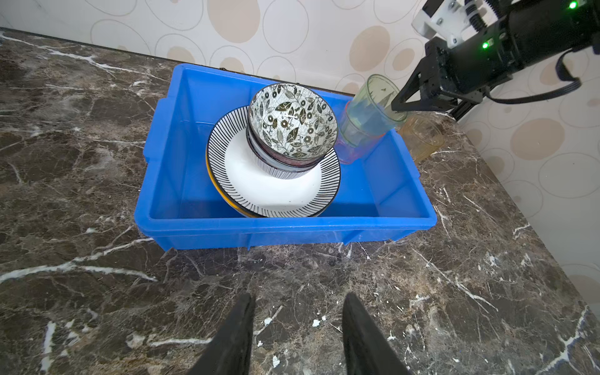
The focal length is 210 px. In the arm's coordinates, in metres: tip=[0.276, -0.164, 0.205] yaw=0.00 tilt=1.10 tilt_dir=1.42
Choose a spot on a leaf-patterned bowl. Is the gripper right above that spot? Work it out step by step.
Leaf-patterned bowl: at (292, 121)
Where the gripper would land: (246, 333)
Error right in the image ≈ 0.026 m
Error up in the image ≈ 0.248 m
Image right, in the arm's axes = (cos(yaw), sin(yaw)) = (cos(0.00), sin(0.00)) = (1.000, 0.000)
Image up, in the arm's axes = (-sin(yaw), cos(yaw)) = (0.000, 1.000)
Move = error right * image right + error up * image up = 0.026 * (1.000, 0.000) + 0.248 * (0.000, 1.000) = (0.026, 0.248) m
Target = tip + move = (0.276, -0.164) + (0.026, 0.248) = (0.302, 0.084) m
Distance to move = sqrt(0.026^2 + 0.248^2) = 0.249 m
Lined up (within 0.02 m)? 0.249 >= 0.02, so no
